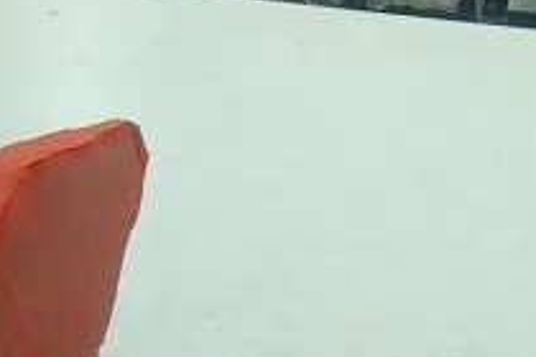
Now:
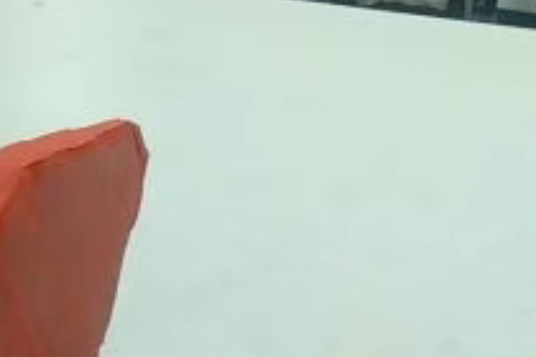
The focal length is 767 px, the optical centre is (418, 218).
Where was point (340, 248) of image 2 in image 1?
[350, 252]
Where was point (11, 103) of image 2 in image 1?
[24, 112]
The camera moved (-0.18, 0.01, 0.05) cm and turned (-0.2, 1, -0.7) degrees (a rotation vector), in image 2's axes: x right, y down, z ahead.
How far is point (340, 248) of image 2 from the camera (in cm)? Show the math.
In image 1: (350, 252)
Lens distortion: small
Without the rotation = (350, 252) rotated by (0.2, -1, 0.7) degrees = (336, 248)
Parallax in x = 336 - 340 = -4 px, too small to triangulate
Depth by eye ≈ 30.5 cm
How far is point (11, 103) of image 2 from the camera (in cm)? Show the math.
In image 1: (24, 112)
Lens distortion: small
Without the rotation = (24, 112) rotated by (0.2, -1, 0.7) degrees = (8, 103)
Parallax in x = 8 - 11 = -3 px, too small to triangulate
Depth by eye ≈ 38.3 cm
